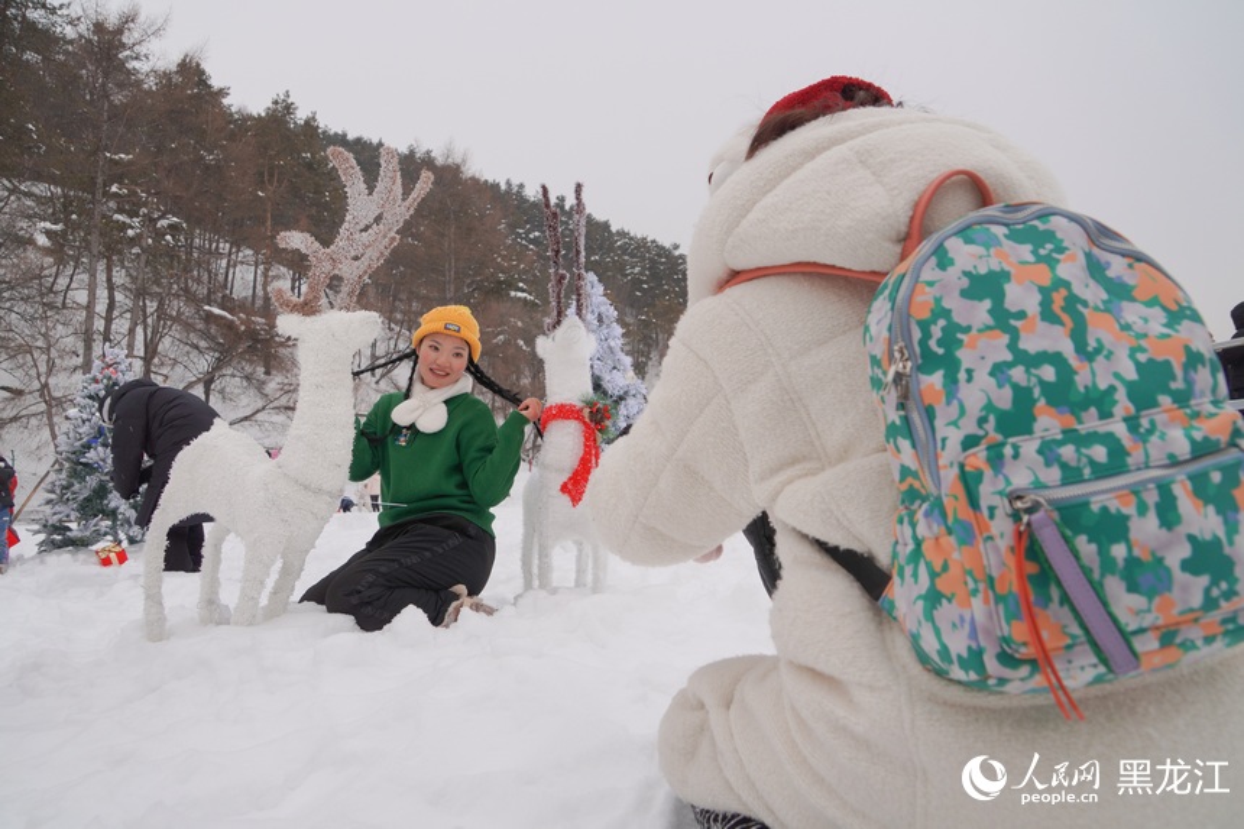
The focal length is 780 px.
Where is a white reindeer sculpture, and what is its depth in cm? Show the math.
Location: (313, 434)
Opposite edges: (161, 638), (395, 152)
Size in pixels = √((395 − 161)² + (638 − 152)²) = 539 px
True size ≈ 124.5 cm
Distance = focal length × true size / size in pixels = 780 × 124.5 / 539 = 180.2 cm
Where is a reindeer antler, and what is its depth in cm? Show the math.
Location: (353, 233)
Opposite edges: (297, 313), (397, 151)
Size in pixels = √((397 − 297)² + (313 − 151)²) = 190 px
True size ≈ 48.6 cm
Distance = focal length × true size / size in pixels = 780 × 48.6 / 190 = 199.5 cm
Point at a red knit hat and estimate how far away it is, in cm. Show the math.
Location: (832, 96)
Opposite edges: (770, 107), (888, 93)
Size in pixels = √((888 − 770)² + (107 − 93)²) = 119 px
True size ≈ 14.9 cm
Distance = focal length × true size / size in pixels = 780 × 14.9 / 119 = 97.7 cm
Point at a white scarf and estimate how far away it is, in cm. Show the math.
Location: (428, 405)
Opposite edges: (395, 423), (470, 382)
Size in pixels = √((470 − 395)² + (423 − 382)²) = 85 px
True size ≈ 23.1 cm
Distance = focal length × true size / size in pixels = 780 × 23.1 / 85 = 212.0 cm
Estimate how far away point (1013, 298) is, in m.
0.722
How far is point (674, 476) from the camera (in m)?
0.945
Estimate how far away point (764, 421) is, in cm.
87.0
